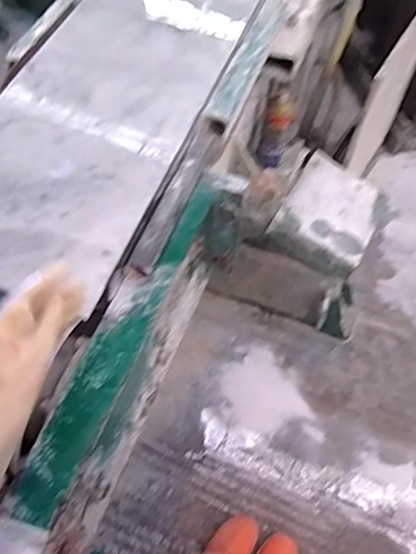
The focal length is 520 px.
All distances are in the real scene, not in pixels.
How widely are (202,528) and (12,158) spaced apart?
0.905 m

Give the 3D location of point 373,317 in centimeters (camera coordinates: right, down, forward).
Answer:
(47.5, 11.6, 149.8)

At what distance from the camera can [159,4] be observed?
97.3 cm

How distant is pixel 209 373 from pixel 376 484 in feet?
1.618

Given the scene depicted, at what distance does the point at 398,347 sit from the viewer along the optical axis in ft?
4.748

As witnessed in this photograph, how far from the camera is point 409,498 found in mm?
1226

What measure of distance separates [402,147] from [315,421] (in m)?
1.045

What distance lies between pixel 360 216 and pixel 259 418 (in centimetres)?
56.4

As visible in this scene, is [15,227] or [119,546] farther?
[119,546]

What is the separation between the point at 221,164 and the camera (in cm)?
103.1

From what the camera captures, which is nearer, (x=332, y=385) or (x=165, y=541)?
(x=165, y=541)

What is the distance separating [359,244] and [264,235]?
21.9 centimetres

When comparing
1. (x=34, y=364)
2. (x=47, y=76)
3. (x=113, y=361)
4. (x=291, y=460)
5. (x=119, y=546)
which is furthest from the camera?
(x=291, y=460)

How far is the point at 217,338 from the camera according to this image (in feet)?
4.728

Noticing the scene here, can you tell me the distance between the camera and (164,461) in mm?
1244

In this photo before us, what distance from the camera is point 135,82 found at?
2.809ft

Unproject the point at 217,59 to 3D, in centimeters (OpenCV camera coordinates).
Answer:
(1.7, -37.2, 91.0)

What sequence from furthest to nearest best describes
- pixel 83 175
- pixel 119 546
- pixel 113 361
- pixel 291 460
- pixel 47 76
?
pixel 291 460 > pixel 119 546 > pixel 47 76 > pixel 83 175 > pixel 113 361

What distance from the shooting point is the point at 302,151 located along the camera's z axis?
1.322 metres

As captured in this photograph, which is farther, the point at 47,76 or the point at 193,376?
the point at 193,376

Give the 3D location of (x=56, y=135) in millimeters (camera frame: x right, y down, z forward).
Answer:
(-227, -210, 782)

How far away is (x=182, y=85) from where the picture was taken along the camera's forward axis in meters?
0.862

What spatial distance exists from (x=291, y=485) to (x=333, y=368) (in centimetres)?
33.7
